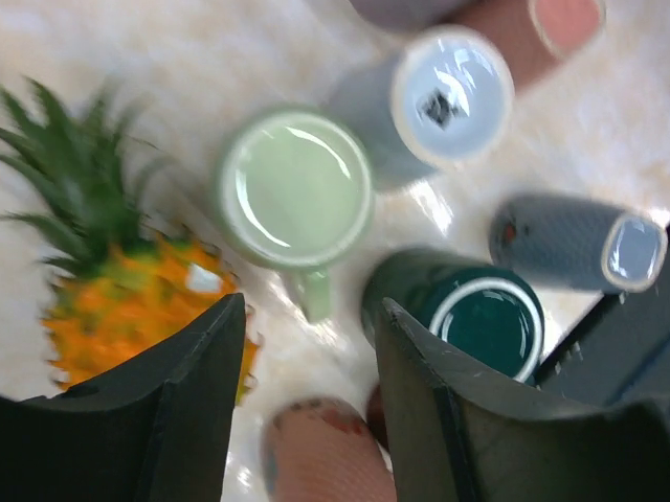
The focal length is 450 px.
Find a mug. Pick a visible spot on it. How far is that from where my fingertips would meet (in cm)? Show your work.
Where the fingertips would meet: at (305, 310), depth: about 14.9 cm
Mug: at (293, 177), depth: about 21.1 cm
Ahead = object depth - fingertip depth = 21.1 - 14.9 = 6.2 cm
Right of the fingertips: about -0.6 cm
Down from the fingertips: about -5.4 cm
Distance = sqrt(ahead^2 + right^2 + down^2) = sqrt(6.2^2 + (-0.6)^2 + (-5.4)^2) = 8.2 cm
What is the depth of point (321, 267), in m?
0.221
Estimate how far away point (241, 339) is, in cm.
14.1
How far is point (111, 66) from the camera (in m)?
0.271
